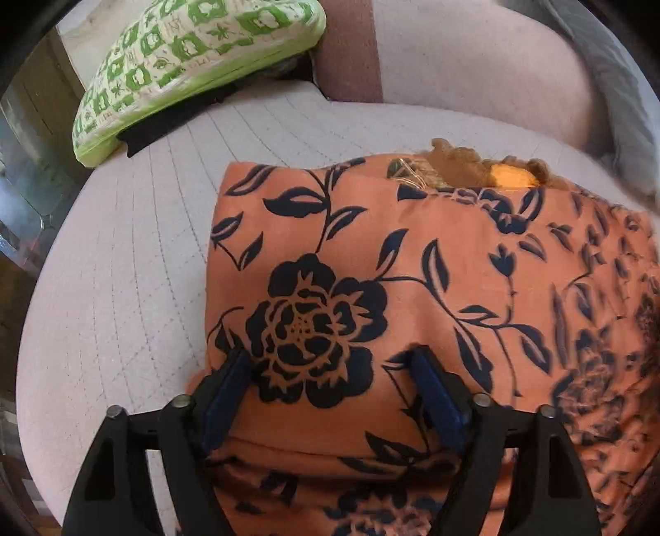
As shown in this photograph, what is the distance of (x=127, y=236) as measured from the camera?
7.66 inches

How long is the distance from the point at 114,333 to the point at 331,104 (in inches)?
13.49

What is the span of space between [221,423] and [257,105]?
0.36 meters

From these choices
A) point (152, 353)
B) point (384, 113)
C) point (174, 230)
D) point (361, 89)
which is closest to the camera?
point (152, 353)

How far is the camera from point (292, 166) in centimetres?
20.1

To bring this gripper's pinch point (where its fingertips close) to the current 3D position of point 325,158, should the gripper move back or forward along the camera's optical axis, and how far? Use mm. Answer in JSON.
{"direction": "forward", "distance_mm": 72}

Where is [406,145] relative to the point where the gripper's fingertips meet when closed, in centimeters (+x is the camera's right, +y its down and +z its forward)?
(7.4, -16.5, 7.5)

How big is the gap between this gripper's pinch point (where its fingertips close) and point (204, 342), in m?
0.07

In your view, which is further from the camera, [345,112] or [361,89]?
[361,89]

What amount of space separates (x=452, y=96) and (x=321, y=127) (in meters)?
0.21

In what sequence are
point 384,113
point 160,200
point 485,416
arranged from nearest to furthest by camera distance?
point 485,416 → point 160,200 → point 384,113

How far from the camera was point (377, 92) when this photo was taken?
0.931 feet

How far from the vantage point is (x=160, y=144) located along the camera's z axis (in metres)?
0.28

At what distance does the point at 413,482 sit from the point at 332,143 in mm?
262

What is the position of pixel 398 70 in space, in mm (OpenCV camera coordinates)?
(96, -293, 246)

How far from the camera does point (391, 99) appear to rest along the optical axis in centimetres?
28.3

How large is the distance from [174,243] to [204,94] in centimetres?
26.8

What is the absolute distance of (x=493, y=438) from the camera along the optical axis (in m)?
0.05

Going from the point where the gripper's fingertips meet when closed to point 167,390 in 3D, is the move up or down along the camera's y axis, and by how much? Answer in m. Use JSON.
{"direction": "down", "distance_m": 0.030}

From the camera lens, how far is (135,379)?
125 millimetres

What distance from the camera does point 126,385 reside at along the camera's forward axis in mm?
123

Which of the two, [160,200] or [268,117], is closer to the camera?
[160,200]

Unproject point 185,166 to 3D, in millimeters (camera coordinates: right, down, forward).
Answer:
(-162, -133, 232)

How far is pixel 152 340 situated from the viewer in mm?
138

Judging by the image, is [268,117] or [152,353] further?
[268,117]

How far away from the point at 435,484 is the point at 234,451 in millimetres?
97

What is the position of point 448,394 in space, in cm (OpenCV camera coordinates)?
(4.2, 3.9, 7.6)
